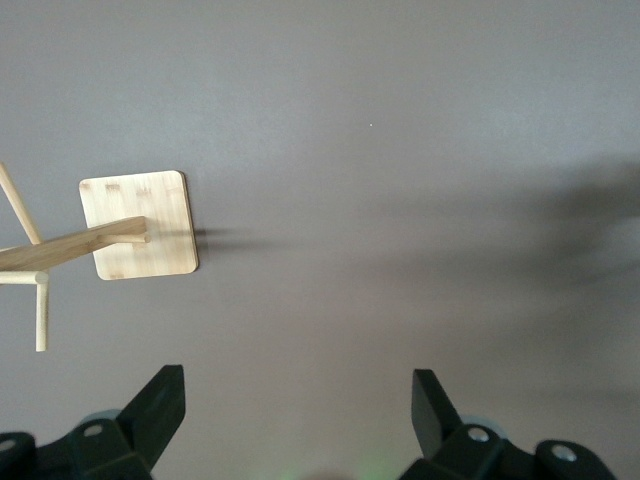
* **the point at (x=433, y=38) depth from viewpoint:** 0.550 metres.
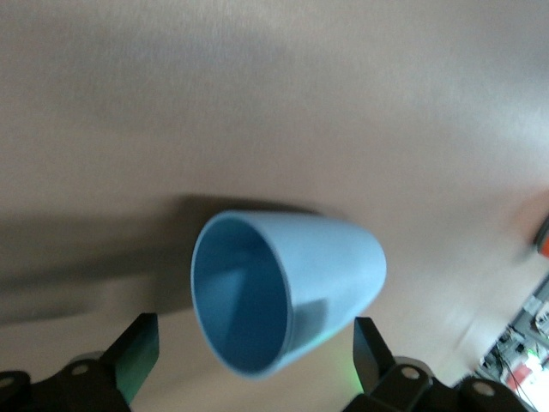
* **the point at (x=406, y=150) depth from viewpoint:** 0.257 metres.
